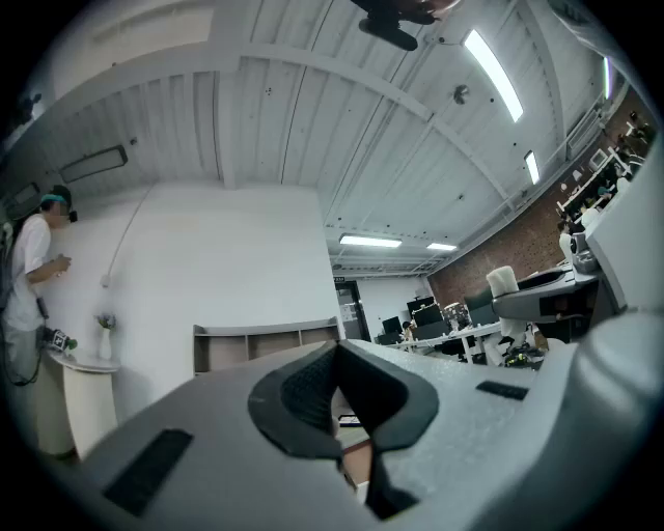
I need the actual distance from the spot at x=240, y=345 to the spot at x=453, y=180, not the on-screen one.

3.50 m

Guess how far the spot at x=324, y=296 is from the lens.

1.22 m

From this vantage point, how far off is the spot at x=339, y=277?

3.91 m

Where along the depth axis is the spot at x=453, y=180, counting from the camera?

2.11 m

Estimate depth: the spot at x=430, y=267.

5.40 m

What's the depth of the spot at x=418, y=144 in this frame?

1.49 m

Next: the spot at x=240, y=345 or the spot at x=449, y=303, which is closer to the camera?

The spot at x=240, y=345

